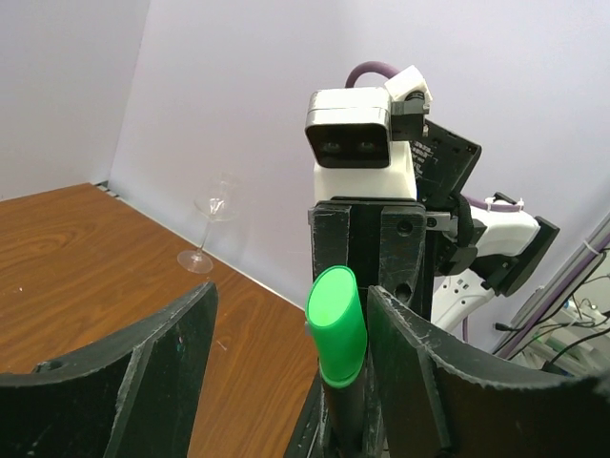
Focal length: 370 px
For the fingers to line up with the green cap near (335, 320), the hand should shift 16 mm to the right.
